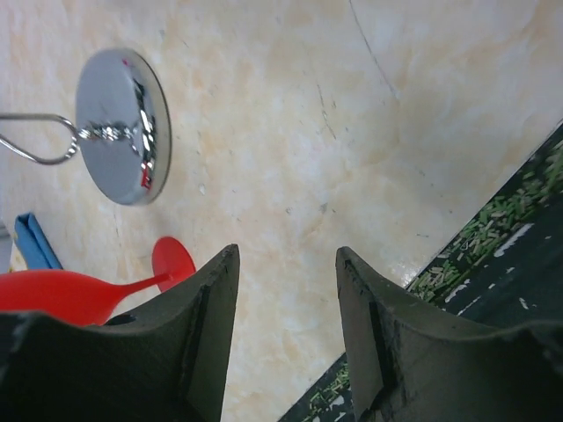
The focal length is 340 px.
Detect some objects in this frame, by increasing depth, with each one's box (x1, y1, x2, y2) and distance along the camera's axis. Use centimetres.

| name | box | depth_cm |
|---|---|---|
| round metal stand | [0, 49, 172, 205] | 30.4 |
| blue cloth | [14, 213, 62, 270] | 57.0 |

